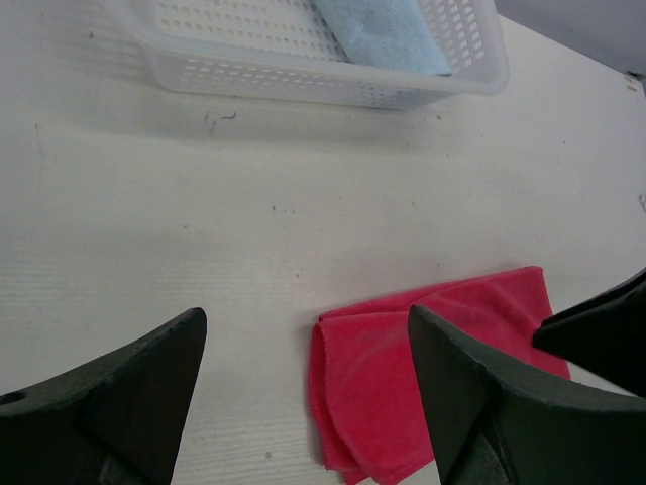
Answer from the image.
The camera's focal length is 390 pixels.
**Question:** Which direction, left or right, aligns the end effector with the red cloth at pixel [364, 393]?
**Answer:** right

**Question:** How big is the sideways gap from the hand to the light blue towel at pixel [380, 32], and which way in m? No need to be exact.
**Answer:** 0.06 metres to the right

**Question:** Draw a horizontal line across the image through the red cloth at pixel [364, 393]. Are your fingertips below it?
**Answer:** no

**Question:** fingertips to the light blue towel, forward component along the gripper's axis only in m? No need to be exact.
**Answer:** 0.32 metres

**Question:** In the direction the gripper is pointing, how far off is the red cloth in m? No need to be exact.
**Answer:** 0.05 metres

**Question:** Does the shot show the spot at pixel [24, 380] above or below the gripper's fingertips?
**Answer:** below

